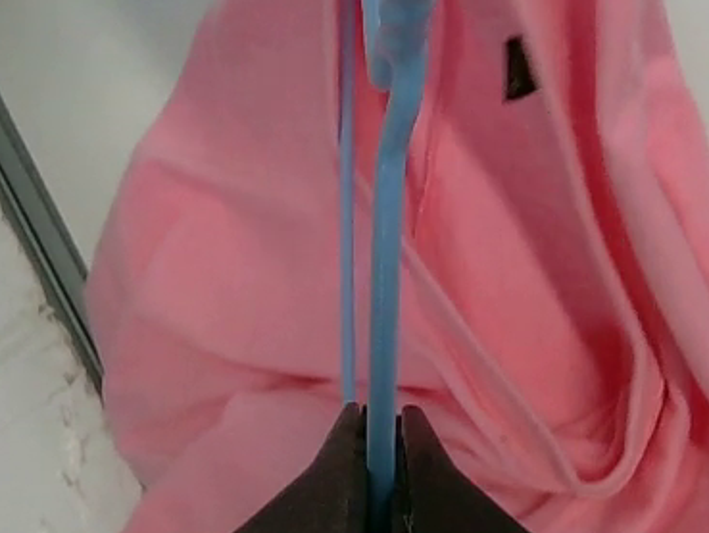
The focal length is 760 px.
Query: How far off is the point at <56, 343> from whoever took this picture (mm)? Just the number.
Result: 343
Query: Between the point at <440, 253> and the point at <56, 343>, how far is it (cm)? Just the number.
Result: 19.9
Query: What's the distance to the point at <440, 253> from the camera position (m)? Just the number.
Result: 0.234
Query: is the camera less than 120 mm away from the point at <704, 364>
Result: No.
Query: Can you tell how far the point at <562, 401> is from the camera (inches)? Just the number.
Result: 9.6
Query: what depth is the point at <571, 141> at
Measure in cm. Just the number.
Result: 20.5
